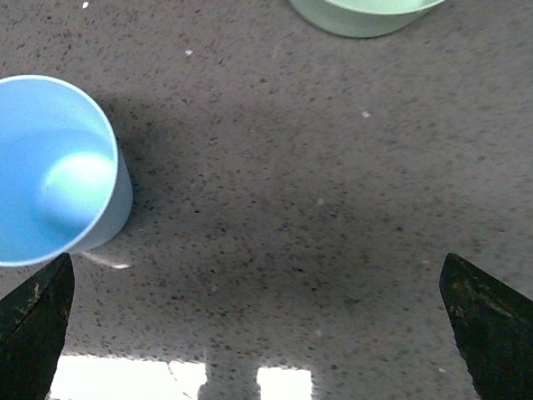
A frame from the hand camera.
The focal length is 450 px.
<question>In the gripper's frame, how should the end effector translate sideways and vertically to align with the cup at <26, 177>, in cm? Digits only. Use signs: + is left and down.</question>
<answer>(+10.6, +5.3)</answer>
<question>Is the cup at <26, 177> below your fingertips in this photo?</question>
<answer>no</answer>
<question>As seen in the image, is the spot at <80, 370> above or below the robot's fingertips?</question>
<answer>below</answer>
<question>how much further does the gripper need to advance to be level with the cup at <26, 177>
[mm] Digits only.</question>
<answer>124</answer>
